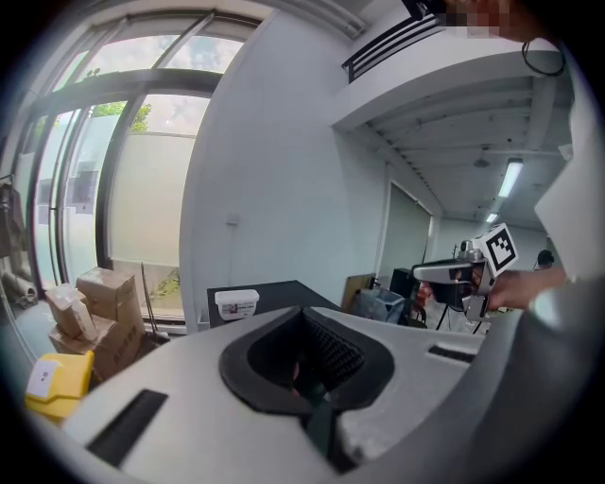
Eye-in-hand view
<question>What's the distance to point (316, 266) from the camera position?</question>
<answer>Around 1.47 m.</answer>
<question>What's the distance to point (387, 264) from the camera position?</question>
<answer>Around 2.49 m.</answer>
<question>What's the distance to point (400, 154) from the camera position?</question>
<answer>Around 1.90 m.</answer>
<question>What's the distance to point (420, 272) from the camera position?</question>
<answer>Around 0.21 m.</answer>
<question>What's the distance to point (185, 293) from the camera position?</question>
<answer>Around 0.89 m.</answer>
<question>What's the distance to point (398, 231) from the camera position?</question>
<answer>Around 2.59 m.</answer>
